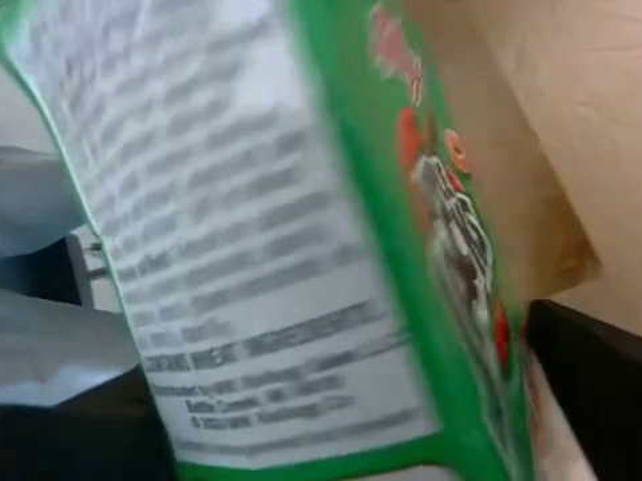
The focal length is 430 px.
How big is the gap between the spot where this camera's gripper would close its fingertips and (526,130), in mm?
52

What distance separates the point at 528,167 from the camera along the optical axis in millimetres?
90

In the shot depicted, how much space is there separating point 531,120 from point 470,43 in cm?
2.2

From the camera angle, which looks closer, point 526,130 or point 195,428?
point 195,428

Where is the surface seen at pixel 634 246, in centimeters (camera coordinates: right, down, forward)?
(6.4, 0.1, 8.2)

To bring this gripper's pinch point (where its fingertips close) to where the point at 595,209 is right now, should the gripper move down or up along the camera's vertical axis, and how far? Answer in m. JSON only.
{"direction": "up", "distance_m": 0.025}

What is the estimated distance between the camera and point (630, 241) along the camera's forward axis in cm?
8.2

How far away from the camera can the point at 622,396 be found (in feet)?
0.229

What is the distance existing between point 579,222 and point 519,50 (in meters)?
0.039

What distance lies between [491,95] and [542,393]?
0.231ft

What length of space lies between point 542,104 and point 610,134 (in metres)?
0.015

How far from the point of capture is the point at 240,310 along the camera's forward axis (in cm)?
5.8

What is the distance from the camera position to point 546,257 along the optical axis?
92 millimetres

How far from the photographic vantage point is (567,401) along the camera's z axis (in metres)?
0.086

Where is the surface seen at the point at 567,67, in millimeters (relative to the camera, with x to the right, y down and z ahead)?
(50, -35, 83)

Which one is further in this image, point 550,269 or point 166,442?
point 550,269

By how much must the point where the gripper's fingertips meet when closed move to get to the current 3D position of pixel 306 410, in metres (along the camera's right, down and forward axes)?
(-0.022, 0.003, -0.051)

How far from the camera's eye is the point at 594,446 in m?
0.078

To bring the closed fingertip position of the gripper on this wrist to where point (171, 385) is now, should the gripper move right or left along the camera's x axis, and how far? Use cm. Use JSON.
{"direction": "left", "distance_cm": 4.1}

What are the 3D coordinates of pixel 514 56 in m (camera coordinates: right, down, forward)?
(0.041, -0.039, 0.088)

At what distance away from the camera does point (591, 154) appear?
83 millimetres

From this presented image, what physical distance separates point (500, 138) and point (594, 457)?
0.068 meters

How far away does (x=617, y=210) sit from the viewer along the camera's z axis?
0.082m

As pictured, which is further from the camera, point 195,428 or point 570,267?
point 570,267

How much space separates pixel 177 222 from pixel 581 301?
83mm
